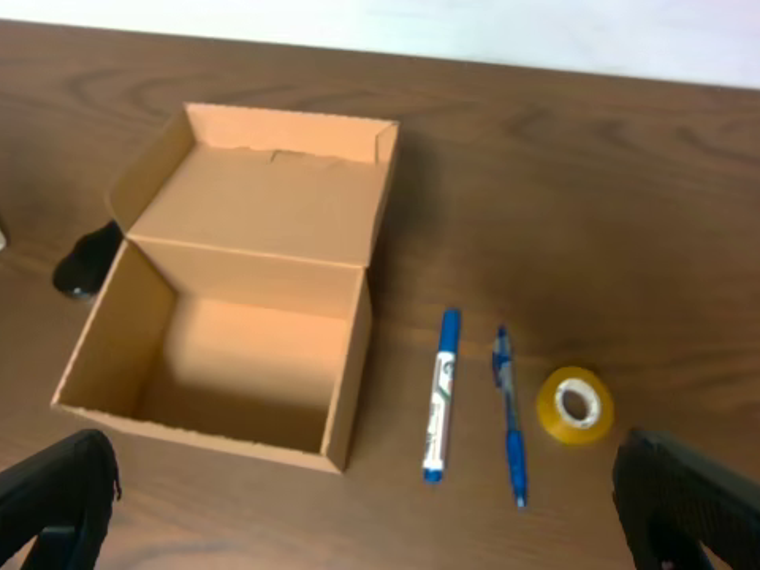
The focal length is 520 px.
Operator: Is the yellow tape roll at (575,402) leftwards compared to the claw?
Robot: No.
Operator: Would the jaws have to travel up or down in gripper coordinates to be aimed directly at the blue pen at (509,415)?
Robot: Go down.
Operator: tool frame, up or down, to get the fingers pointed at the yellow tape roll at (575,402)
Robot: It's down in the gripper's frame.
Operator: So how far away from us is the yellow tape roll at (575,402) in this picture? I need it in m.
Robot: 0.405 m, roughly.
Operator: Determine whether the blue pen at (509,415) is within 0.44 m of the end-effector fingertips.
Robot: Yes.
